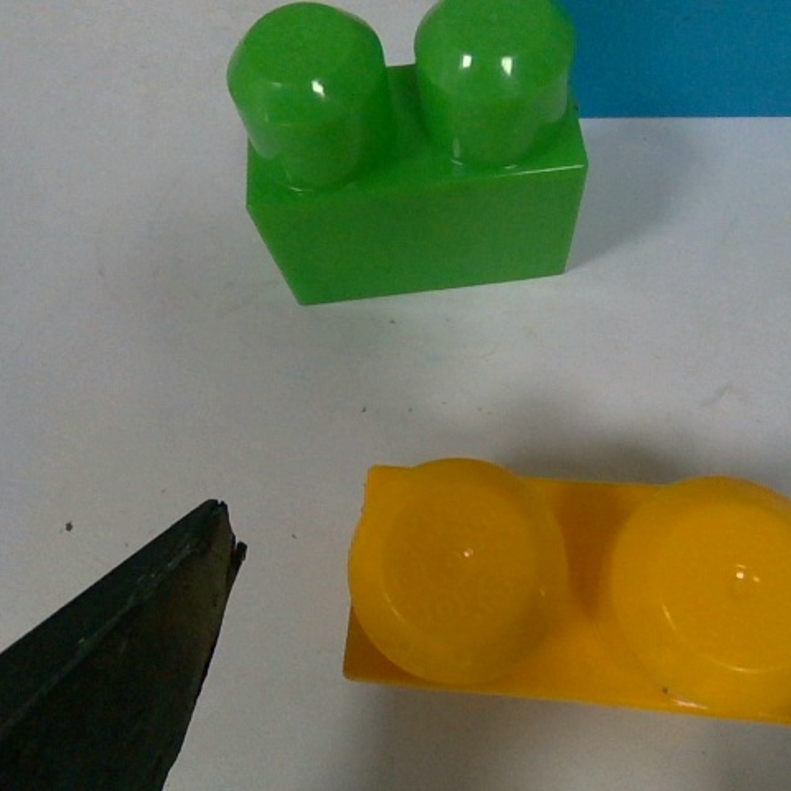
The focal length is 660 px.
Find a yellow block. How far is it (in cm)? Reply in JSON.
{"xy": [691, 597], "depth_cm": 7.2}
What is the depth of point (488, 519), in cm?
7.5
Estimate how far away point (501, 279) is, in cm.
15.2
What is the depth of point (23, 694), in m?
0.062
